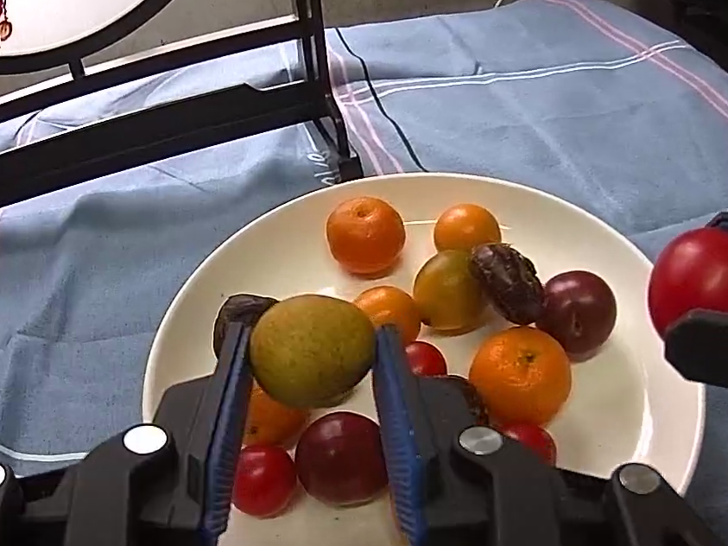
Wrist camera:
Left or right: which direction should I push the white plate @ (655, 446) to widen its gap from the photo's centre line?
right
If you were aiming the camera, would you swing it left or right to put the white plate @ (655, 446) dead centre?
right
